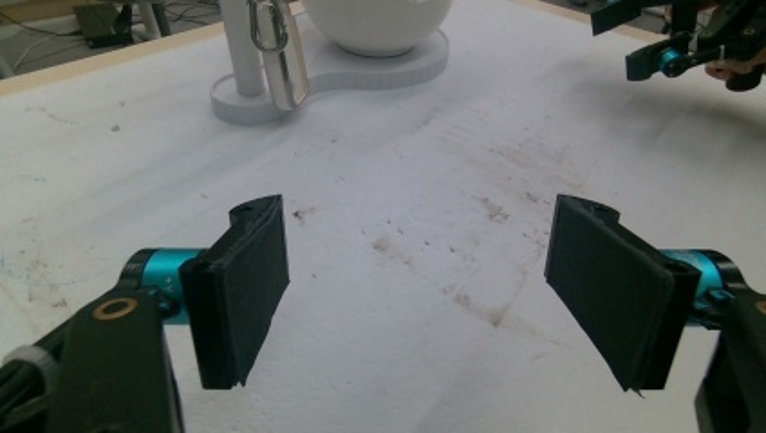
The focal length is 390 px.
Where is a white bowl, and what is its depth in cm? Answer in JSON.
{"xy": [376, 27], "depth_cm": 30.8}
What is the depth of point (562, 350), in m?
0.175
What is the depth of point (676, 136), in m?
0.319
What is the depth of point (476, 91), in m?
0.349
